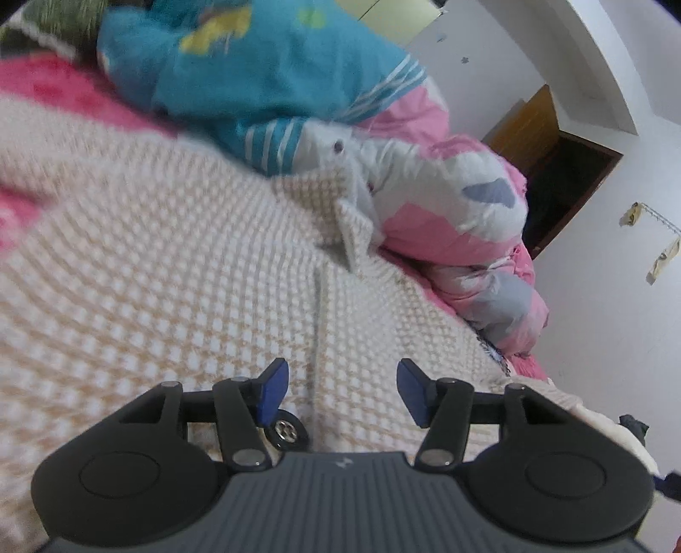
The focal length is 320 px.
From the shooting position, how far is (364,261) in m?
0.39

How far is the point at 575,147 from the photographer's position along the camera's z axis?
204.4 centimetres

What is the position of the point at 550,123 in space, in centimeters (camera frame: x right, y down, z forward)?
(182.5, -146.8, 200.7)

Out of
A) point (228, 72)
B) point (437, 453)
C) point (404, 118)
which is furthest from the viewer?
point (404, 118)

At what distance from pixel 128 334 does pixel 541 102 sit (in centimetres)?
290.2

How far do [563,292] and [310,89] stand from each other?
2.08 metres

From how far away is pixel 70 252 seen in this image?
120 millimetres

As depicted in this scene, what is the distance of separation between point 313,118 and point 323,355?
358 mm

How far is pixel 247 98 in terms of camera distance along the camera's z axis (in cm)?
35.3

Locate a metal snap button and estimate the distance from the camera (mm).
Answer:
(286,431), 146 mm

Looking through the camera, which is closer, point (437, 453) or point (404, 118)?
point (437, 453)

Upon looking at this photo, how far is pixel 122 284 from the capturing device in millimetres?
138

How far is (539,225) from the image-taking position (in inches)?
86.55

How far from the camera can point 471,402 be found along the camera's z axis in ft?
0.28

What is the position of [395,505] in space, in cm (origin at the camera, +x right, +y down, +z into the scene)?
(1.0, 3.9, 4.7)

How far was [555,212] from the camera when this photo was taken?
2.08m

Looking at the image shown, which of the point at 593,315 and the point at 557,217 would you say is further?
the point at 557,217

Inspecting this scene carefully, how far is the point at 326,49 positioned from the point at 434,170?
24.1cm
